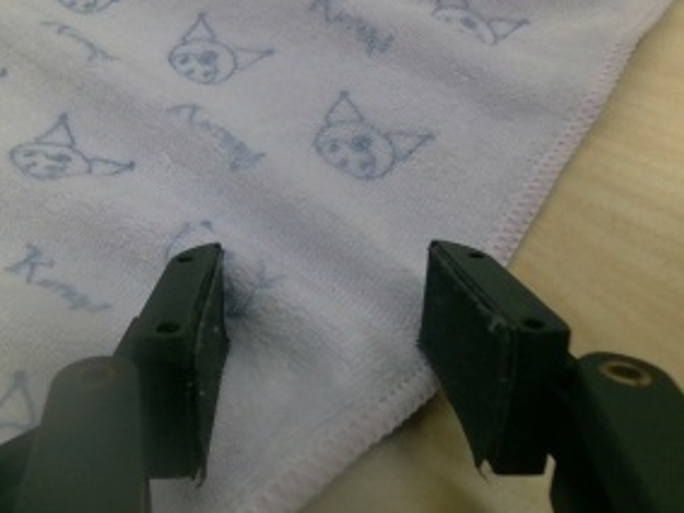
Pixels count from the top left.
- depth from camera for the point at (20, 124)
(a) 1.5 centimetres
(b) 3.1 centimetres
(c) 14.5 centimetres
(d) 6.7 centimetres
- (c) 14.5 centimetres
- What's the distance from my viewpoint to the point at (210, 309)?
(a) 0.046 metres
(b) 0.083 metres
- (b) 0.083 metres
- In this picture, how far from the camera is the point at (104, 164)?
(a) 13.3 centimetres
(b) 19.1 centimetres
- (a) 13.3 centimetres
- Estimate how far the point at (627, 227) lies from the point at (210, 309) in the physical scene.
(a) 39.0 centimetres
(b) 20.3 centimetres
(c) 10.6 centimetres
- (c) 10.6 centimetres
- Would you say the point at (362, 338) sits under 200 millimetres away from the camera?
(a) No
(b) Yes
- (b) Yes
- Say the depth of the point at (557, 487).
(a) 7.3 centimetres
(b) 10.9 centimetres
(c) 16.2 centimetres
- (a) 7.3 centimetres
